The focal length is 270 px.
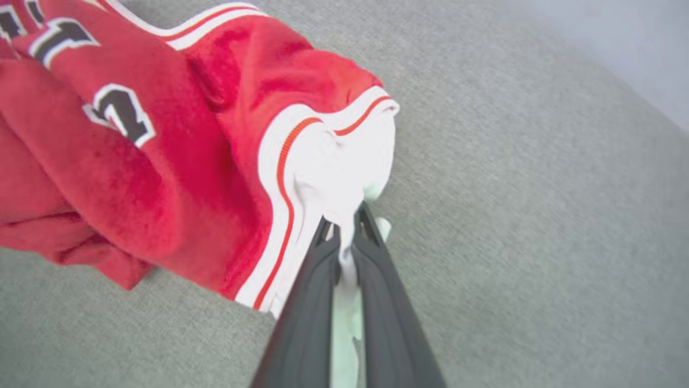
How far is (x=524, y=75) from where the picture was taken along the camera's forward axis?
0.203m

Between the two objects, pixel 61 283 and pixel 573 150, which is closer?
pixel 61 283

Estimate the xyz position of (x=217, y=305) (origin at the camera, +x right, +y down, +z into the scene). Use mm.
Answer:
(-75, 67, 151)

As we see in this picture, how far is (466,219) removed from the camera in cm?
17.2

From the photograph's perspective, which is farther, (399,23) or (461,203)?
(399,23)

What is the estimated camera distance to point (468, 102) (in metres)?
0.189

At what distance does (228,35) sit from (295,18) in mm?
65

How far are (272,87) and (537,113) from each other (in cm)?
19.3

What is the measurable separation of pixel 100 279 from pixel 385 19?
25.7cm

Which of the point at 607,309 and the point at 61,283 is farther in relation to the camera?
the point at 607,309

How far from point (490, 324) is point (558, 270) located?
2.43 inches

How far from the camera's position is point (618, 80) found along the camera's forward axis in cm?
22.3

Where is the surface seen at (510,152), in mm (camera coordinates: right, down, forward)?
(117, -28, 185)

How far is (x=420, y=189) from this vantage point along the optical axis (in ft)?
0.562

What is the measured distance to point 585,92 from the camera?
0.689ft

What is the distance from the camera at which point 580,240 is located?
18.0cm

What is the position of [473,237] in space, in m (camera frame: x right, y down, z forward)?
(0.084, 0.030, 0.171)

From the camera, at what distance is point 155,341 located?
14.8 centimetres

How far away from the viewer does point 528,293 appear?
169 millimetres

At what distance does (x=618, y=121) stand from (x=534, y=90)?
8.3 centimetres

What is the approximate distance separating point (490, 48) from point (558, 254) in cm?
16.2
